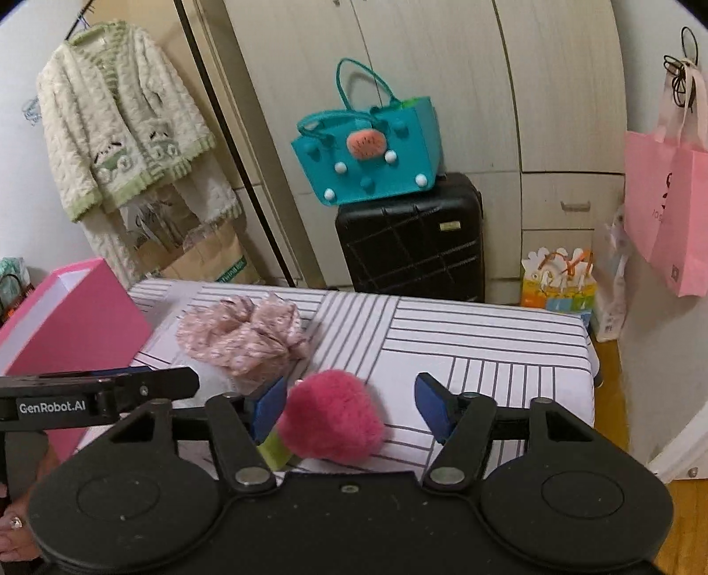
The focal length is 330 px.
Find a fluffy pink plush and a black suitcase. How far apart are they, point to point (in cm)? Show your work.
Fluffy pink plush: pixel (313, 430), depth ≈ 16.0 cm
Black suitcase: pixel (414, 244), depth ≈ 76.0 cm
Difference in the image plane ≈ 27.2 cm
Depth difference = 76.0 - 16.0 = 60.0 cm
Straight-line distance = sqrt(difference in the image plane^2 + depth difference^2) = sqrt(27.2^2 + 60.0^2) = 65.9 cm
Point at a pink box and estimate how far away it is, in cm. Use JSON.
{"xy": [79, 322], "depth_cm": 24.8}
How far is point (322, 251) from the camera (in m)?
1.13
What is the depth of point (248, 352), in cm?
18.9
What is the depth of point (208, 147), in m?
0.94
